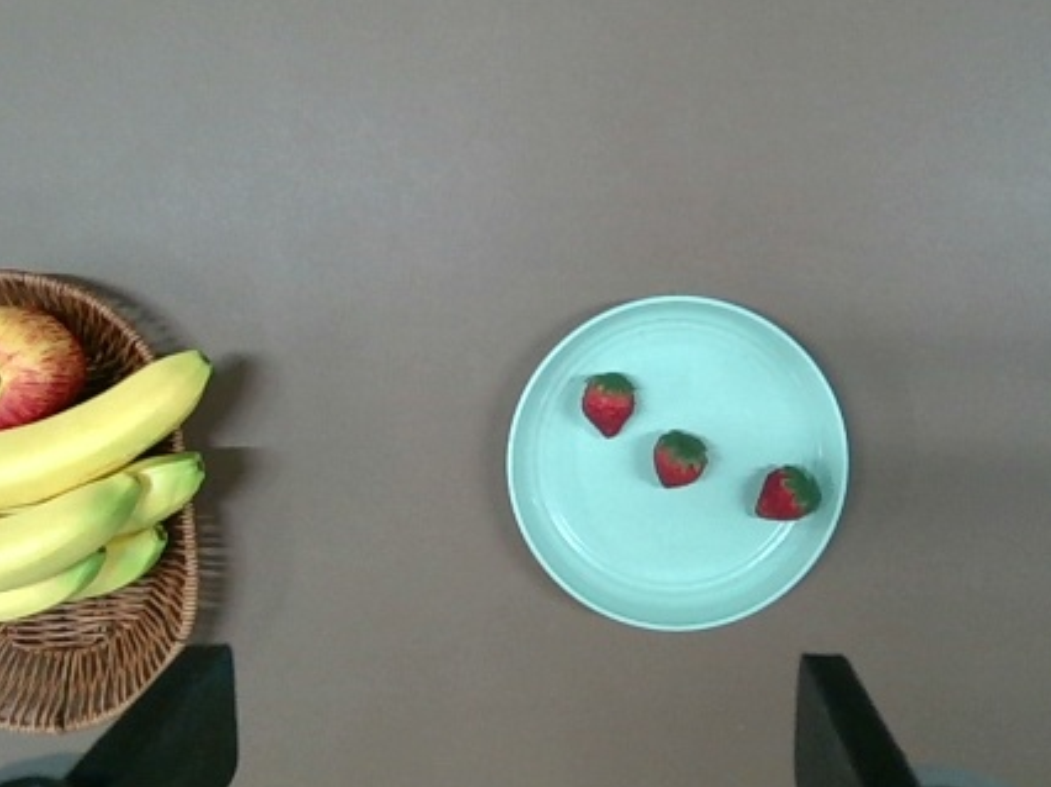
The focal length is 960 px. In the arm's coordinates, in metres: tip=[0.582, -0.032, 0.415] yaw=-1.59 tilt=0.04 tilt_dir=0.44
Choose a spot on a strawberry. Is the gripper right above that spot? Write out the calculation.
Strawberry: at (610, 395)
Spot straight below the gripper: (574, 414)
Offset right in the picture: about 0.022 m
Offset up in the picture: about 0.014 m
Picture right, in the arm's axes = (cos(yaw), sin(yaw)) = (cos(-1.59), sin(-1.59)) = (-0.019, -1.000)
Picture up, in the arm's axes = (-sin(yaw), cos(yaw)) = (1.000, -0.019)
Move = offset right * picture right + offset up * picture up = 0.022 * (-0.019, -1.000) + 0.014 * (1.000, -0.019) = (0.014, -0.022) m
Goal = tip + move = (0.582, -0.032) + (0.014, -0.022) = (0.596, -0.054) m
Distance to move = sqrt(0.014^2 + (-0.022)^2) = 0.026 m
Lined up (within 0.02 m)? 0.026 >= 0.02, so no
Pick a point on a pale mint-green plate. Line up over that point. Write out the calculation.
Pale mint-green plate: at (664, 558)
Spot straight below the gripper: (574, 414)
Offset right in the picture: about 0.054 m
Offset up in the picture: about -0.089 m
Picture right, in the arm's axes = (cos(yaw), sin(yaw)) = (cos(-1.59), sin(-1.59)) = (-0.019, -1.000)
Picture up, in the arm's axes = (-sin(yaw), cos(yaw)) = (1.000, -0.019)
Move = offset right * picture right + offset up * picture up = 0.054 * (-0.019, -1.000) + (-0.089) * (1.000, -0.019) = (-0.090, -0.052) m
Goal = tip + move = (0.582, -0.032) + (-0.090, -0.052) = (0.492, -0.084) m
Distance to move = sqrt((-0.090)^2 + (-0.052)^2) = 0.104 m
Lined up before moving (within 0.02 m)? 0.104 >= 0.02, so no
